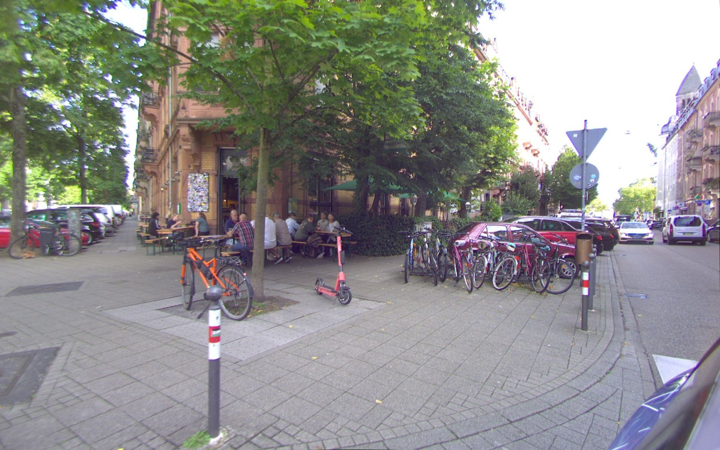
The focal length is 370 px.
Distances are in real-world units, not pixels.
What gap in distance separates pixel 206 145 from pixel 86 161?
71.2 ft

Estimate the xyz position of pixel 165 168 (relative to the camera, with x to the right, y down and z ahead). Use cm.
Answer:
(-1026, -275, 2019)

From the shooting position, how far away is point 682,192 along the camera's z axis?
59.1 meters

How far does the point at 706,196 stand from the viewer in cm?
4323

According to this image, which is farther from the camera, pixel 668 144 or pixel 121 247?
pixel 668 144

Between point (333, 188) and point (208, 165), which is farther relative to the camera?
point (333, 188)

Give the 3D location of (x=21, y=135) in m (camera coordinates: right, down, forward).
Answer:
(-13.16, -3.23, 14.70)

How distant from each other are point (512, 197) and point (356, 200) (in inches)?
1143

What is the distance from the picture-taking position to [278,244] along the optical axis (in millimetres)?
9874

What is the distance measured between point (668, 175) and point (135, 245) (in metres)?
94.7

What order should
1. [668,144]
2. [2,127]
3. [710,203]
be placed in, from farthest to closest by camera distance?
1. [668,144]
2. [710,203]
3. [2,127]

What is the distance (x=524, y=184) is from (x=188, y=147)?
3468 centimetres

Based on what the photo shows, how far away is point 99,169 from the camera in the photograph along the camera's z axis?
98.1 ft

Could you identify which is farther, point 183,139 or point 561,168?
point 561,168

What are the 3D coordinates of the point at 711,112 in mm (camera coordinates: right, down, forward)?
(38098, -11145, 39846)

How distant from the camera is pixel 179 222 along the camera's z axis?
1309 cm

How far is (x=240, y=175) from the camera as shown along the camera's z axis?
1128 centimetres

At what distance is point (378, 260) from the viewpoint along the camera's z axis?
10941 millimetres

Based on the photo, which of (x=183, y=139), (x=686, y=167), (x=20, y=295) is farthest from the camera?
(x=686, y=167)

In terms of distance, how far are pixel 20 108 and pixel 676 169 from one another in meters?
86.1

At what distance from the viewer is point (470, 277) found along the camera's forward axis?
724 cm

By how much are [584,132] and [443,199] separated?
9.17 m

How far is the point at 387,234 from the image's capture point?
12359 mm
